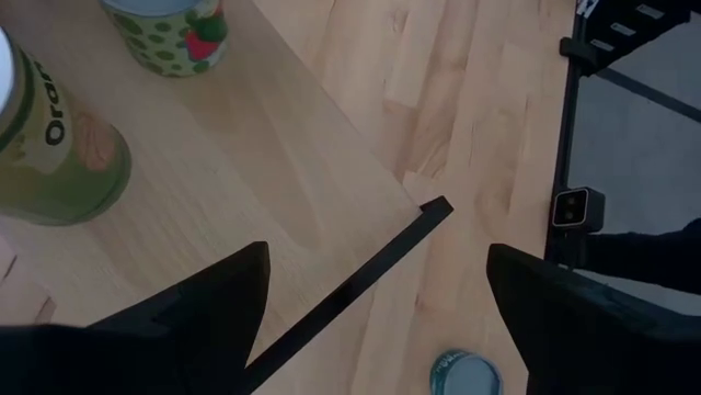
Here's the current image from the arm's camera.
Question: Where does the green-labelled can at (64,151) lie vertically with respect to the gripper's line of approach, according to the wrist camera?
Answer: Up by 2.6 cm

Question: How far does the TCP still need to travel forward to reach the level of the green-labelled can at (64,151)?
Answer: 4.2 cm

Question: The gripper must shift which way to line up with the green-labelled can at (64,151), left or right?
Answer: Left

